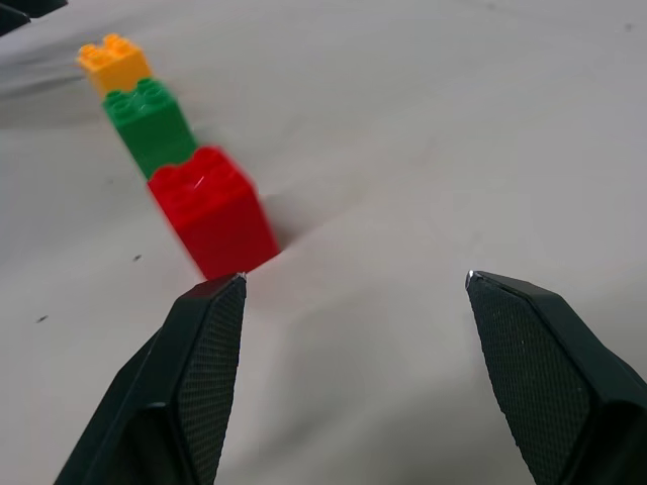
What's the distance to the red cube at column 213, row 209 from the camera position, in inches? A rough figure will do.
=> 5in
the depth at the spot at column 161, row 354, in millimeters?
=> 65mm
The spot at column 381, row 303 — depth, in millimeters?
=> 135mm
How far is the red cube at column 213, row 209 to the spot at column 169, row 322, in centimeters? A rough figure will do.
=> 6cm
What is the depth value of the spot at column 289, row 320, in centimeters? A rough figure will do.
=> 14cm
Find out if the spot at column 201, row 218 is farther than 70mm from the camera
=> Yes
